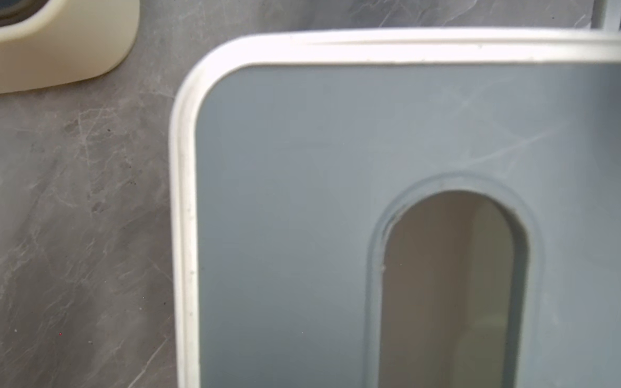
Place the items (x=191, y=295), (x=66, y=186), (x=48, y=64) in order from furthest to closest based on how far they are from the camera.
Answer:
(x=66, y=186)
(x=48, y=64)
(x=191, y=295)

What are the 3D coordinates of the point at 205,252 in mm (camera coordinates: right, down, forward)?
(-23, 12, 75)

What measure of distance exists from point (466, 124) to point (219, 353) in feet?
0.23

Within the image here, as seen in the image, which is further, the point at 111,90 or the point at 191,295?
the point at 111,90

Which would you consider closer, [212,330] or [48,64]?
[212,330]

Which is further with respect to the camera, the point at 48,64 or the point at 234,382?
the point at 48,64

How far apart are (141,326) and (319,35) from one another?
209 mm

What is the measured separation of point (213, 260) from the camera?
7.5 cm

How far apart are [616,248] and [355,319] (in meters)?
0.06

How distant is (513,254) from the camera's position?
0.274ft

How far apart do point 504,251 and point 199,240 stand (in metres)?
0.07

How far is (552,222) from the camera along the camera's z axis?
8.1cm

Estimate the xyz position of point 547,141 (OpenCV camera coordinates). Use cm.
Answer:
(4.9, -1.0, 8.0)

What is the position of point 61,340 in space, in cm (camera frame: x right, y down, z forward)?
(-16.4, 9.0, 21.4)

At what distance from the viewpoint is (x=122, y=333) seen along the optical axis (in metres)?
0.21

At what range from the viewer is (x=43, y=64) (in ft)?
0.58

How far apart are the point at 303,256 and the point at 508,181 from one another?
0.152 ft

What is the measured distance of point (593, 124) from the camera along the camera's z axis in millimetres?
80

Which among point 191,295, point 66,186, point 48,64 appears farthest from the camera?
point 66,186

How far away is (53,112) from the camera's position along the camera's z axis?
215 mm

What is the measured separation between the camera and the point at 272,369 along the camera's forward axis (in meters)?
0.08

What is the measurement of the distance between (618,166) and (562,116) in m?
0.02

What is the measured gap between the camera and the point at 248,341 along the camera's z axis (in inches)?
3.02
